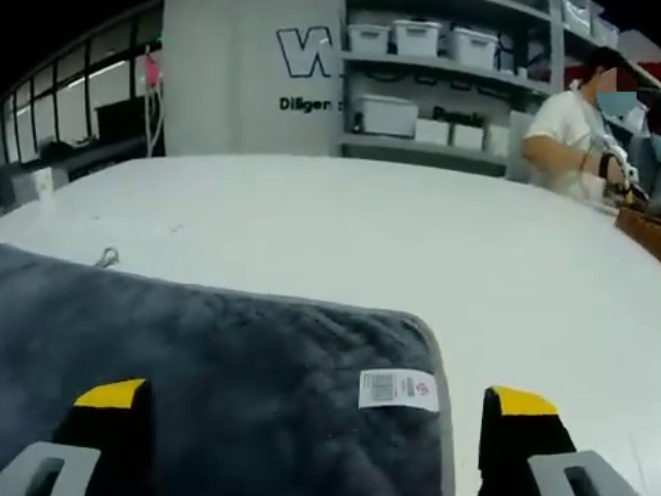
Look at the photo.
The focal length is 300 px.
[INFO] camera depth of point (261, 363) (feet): 0.6
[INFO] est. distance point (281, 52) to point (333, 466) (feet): 9.1
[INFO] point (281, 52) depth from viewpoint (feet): 7.2
